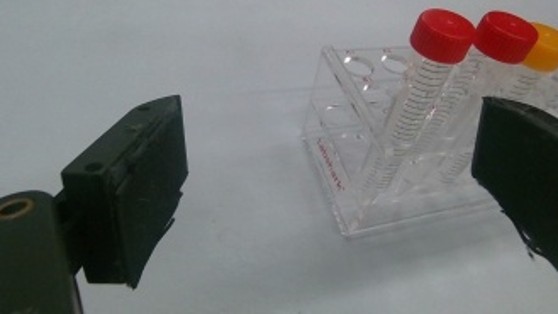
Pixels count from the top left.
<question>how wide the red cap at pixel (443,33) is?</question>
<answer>Roughly 2.0 cm.</answer>
